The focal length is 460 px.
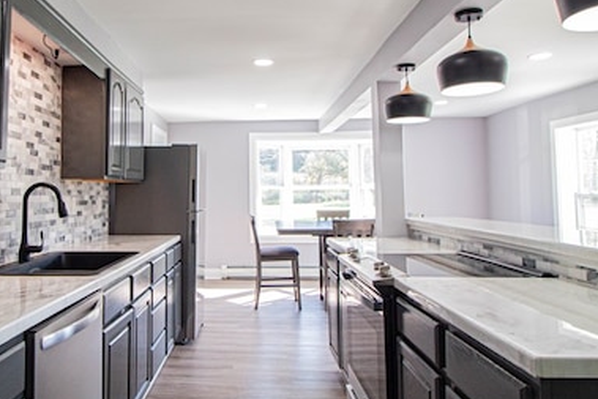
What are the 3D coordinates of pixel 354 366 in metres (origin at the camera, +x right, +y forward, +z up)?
(0.26, 2.50, -0.85)

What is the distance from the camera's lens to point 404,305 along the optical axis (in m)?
1.78

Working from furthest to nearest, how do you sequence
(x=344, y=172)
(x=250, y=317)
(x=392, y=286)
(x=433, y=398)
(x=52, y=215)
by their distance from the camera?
(x=344, y=172)
(x=250, y=317)
(x=52, y=215)
(x=392, y=286)
(x=433, y=398)

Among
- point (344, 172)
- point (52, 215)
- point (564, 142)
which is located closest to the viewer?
point (52, 215)

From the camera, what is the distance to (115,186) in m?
3.81

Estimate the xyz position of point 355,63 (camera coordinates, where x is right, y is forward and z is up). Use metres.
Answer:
(0.47, 4.17, 1.21)

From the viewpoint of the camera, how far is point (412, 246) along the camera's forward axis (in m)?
2.97

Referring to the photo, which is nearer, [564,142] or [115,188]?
[115,188]

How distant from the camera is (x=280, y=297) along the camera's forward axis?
5.74 m

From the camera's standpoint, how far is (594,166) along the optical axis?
5.67 metres

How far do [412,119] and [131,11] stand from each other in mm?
1934

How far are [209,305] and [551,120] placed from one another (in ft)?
15.3

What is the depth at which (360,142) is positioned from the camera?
729 cm

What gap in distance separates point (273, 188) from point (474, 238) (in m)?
4.83

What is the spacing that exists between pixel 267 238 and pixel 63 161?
4.48 metres

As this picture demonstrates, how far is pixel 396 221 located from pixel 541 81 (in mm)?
2824

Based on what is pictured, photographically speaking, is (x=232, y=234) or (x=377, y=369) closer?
(x=377, y=369)

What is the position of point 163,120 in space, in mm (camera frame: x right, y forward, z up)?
(-2063, 6690, 1191)

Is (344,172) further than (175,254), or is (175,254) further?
(344,172)

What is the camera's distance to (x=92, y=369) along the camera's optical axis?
69.1 inches

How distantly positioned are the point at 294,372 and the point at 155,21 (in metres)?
2.62

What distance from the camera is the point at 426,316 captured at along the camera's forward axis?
5.12 ft

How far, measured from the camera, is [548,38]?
387 centimetres
